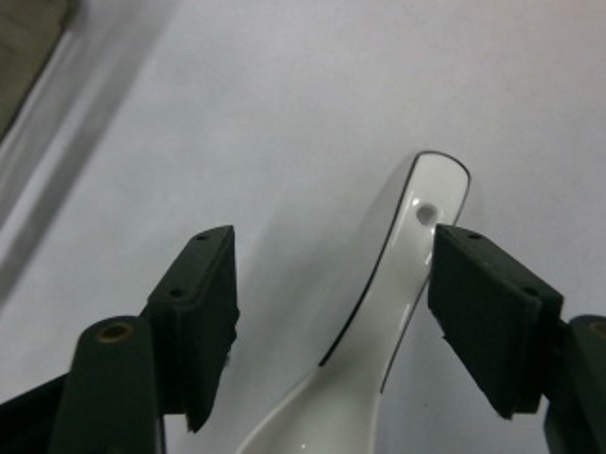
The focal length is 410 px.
The distance between the camera and the spot at pixel column 207, row 146 comes out to 123 mm.
The estimated depth of the spot at pixel column 334, row 89 from the camera is 122 mm.
The spot at pixel column 57, row 290 and the spot at pixel column 252, row 133 are 77 mm apart.
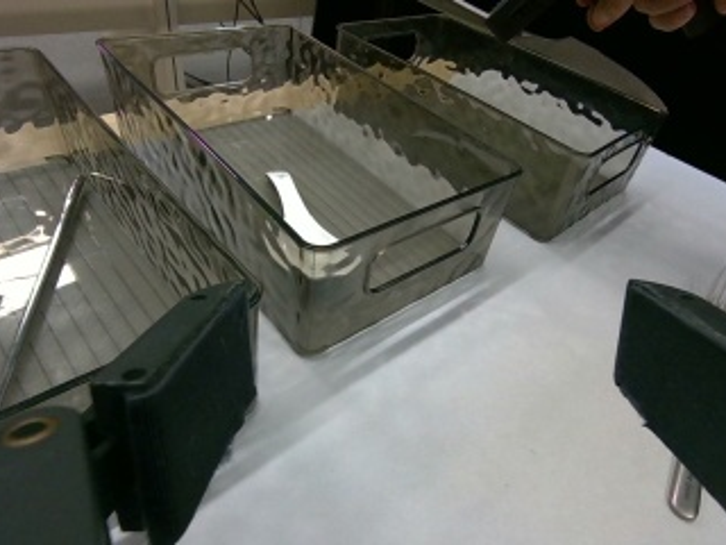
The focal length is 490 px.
The distance between the camera and the spot at pixel column 634, row 450 comes out to 239 mm.
The estimated depth of the spot at pixel column 209, row 32 from the camera is 382 mm.
The spot at pixel column 634, row 375 and the spot at pixel column 209, row 32 are 395 mm apart.
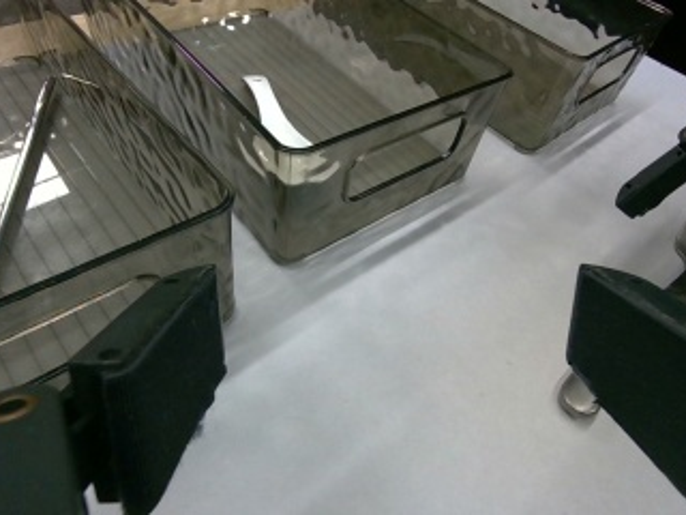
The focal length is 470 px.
The distance between the camera and the spot at pixel column 28, row 41 comes out to 311 mm.
The estimated depth of the spot at pixel column 601, row 494 from the camera is 189 mm.
The spot at pixel column 28, row 41 and the spot at pixel column 601, row 494 are 416 mm apart.
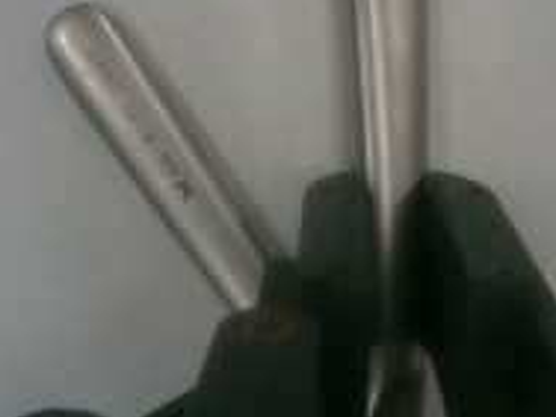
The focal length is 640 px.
The distance between the camera and the spot at pixel column 72, row 246 comes out to 115 mm.
The estimated depth of the spot at pixel column 102, row 338 from the camera is 115 mm.
The spot at pixel column 102, row 338 and the spot at pixel column 102, row 356 are 3 mm apart.
